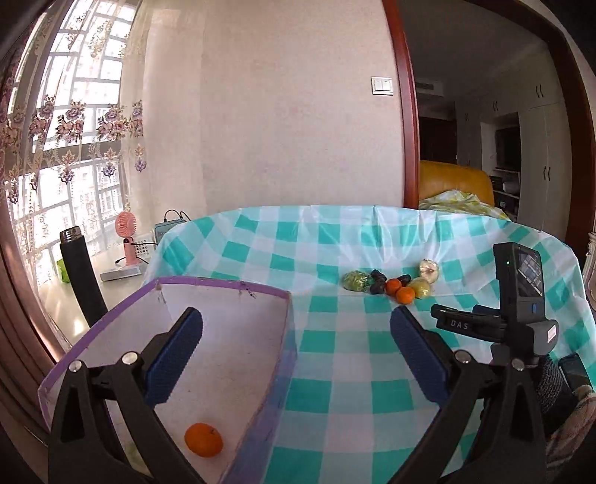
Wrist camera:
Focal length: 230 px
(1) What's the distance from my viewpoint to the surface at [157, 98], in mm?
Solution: Roughly 752mm
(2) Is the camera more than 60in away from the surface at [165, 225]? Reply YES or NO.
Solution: NO
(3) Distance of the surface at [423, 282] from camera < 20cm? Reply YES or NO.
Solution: NO
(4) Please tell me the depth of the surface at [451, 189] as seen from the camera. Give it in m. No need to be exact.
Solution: Roughly 1.28m
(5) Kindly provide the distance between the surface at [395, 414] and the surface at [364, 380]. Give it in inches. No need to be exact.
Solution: Roughly 3in
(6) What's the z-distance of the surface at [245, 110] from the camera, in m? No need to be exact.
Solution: Roughly 0.93m
